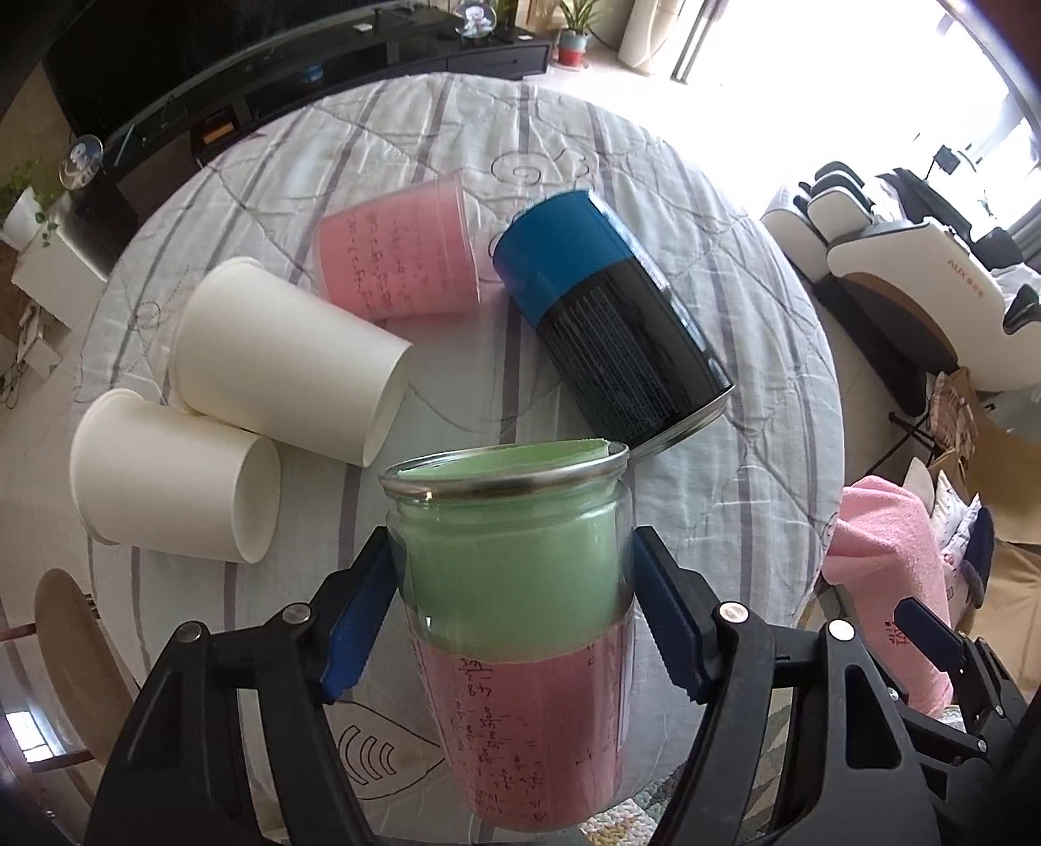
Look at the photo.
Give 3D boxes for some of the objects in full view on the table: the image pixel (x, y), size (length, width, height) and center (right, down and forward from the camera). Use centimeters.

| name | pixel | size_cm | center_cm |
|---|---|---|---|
| white paper cup | [254, 351] | [8.5, 5.6, 6.6] | [-8.7, -1.7, 13.7] |
| blue and black can | [632, 357] | [10.8, 4.9, 5.7] | [3.3, -3.8, 16.5] |

